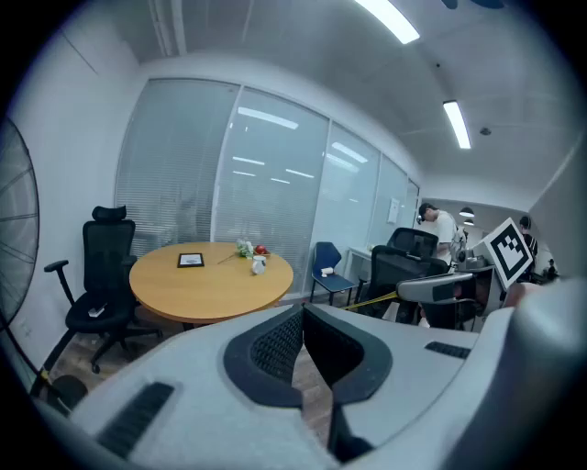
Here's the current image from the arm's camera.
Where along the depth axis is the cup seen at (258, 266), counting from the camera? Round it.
0.7 m

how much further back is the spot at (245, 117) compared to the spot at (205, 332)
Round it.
1.0 m

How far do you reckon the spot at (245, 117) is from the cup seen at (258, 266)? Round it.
1.4 m

